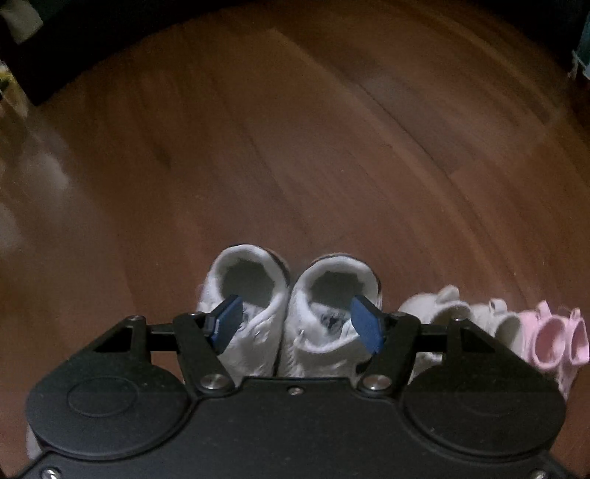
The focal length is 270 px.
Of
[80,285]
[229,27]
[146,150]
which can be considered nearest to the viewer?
[80,285]

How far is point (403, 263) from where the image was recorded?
0.867 ft

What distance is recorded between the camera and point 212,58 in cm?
38.9

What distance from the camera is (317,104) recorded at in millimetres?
337

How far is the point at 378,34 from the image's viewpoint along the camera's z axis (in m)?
0.420

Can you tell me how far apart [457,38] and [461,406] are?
75.7cm

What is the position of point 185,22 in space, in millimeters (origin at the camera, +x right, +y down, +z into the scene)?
(-274, -539, 456)

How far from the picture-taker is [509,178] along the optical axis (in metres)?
0.304

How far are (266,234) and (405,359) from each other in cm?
21.9

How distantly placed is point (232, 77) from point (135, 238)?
0.281 metres

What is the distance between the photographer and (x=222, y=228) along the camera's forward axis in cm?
27.9

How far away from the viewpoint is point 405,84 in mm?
359

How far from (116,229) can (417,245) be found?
34.3cm

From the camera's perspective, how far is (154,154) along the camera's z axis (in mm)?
315

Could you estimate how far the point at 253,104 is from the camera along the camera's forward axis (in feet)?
1.114

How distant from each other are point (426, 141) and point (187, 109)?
335 millimetres

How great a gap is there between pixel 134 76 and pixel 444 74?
1.899 feet

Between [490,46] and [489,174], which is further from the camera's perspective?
[490,46]

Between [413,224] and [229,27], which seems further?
[229,27]

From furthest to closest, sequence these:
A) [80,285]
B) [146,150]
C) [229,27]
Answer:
[229,27]
[146,150]
[80,285]

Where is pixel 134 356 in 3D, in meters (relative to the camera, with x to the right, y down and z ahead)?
(-0.048, 0.032, 0.065)

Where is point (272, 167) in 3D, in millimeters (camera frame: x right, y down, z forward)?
(-31, -90, 303)

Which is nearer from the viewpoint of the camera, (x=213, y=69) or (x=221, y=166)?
(x=221, y=166)
